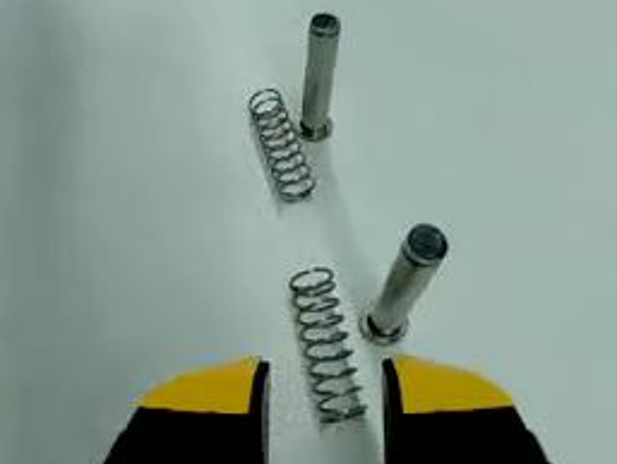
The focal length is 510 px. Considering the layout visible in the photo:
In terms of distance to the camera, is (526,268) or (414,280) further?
(526,268)

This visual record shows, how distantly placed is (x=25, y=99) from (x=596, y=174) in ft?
0.933

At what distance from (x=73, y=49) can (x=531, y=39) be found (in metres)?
0.270

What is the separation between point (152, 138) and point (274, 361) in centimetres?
11.0

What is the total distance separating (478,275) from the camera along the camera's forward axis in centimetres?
18.8

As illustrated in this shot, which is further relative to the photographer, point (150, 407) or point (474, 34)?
point (474, 34)

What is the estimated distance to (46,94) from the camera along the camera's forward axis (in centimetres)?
22.0

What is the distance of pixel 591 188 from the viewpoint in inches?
8.40

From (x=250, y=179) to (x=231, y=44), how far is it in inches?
3.48

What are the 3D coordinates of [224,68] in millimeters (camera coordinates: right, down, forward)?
(-42, -79, 238)

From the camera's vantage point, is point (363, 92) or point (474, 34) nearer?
point (363, 92)

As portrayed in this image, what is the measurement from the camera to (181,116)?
0.219 meters

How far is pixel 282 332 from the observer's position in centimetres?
17.2

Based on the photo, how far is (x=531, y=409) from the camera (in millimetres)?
160

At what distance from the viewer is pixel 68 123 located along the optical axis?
0.212 metres

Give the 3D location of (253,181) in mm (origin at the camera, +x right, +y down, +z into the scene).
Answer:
(-22, -20, 204)

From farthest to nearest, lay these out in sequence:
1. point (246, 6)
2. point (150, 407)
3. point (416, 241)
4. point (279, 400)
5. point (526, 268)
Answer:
point (246, 6), point (526, 268), point (279, 400), point (416, 241), point (150, 407)

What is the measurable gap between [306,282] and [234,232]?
33 mm

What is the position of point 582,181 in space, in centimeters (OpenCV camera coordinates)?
(12.9, -1.9, 21.5)

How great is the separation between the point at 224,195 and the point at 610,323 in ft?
0.541

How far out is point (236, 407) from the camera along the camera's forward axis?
3.78 inches

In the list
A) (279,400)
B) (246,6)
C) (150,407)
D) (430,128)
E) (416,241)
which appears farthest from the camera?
(246,6)

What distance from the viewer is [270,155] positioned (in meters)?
0.206
